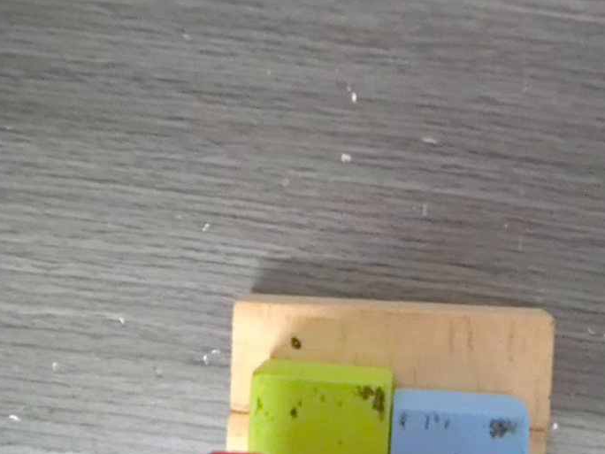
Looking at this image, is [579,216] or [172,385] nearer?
[579,216]

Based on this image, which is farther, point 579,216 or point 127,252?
point 127,252

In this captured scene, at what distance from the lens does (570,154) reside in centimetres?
14.0

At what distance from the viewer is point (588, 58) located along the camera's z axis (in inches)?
5.45

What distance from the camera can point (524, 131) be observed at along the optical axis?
0.465ft

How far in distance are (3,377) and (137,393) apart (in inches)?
1.45

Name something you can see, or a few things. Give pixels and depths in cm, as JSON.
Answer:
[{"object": "two-layer tower", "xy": [398, 334], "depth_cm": 13.3}]

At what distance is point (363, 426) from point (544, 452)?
4.4 centimetres

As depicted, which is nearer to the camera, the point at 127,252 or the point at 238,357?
the point at 238,357

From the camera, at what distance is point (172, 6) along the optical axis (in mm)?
160

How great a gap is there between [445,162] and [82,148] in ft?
0.31

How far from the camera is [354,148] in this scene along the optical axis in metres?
0.15

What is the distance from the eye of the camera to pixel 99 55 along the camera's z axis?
0.16 metres

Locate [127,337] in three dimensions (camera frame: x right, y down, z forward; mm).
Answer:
(-44, 27, 163)

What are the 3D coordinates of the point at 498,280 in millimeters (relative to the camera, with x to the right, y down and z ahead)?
(49, 13, 143)

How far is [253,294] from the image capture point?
15.6 cm

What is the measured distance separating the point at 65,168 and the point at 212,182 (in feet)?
0.13

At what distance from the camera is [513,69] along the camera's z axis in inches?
5.60
